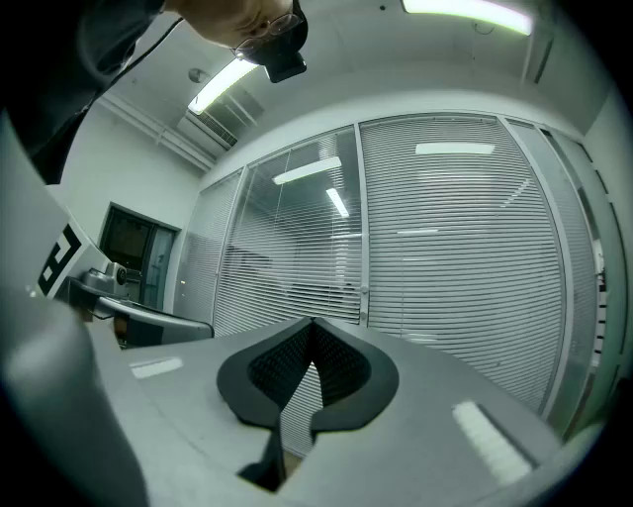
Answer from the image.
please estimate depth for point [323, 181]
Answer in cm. 82.6 centimetres or so.
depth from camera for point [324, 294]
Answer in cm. Point [324, 294] sits about 66.7 centimetres away.
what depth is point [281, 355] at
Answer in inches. Estimated at 2.9 inches.
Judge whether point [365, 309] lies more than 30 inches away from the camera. No.
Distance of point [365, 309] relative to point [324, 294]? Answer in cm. About 19.5 centimetres.
